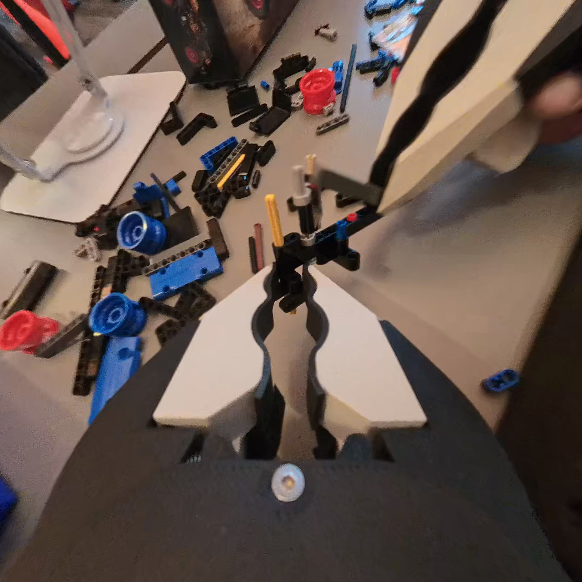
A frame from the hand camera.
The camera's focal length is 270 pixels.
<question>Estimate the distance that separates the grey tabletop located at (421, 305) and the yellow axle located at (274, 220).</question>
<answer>The distance is about 10.4 centimetres.</answer>
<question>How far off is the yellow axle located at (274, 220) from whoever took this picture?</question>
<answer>Estimated at 11.9 centimetres.</answer>
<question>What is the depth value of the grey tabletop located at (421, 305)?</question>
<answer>Roughly 16.2 centimetres.</answer>
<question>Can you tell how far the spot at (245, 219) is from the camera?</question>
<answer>The spot at (245, 219) sits about 22.2 centimetres away.</answer>
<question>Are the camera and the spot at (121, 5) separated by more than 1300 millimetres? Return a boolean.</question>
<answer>true</answer>
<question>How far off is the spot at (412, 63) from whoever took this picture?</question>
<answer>It's 13.5 centimetres away.</answer>
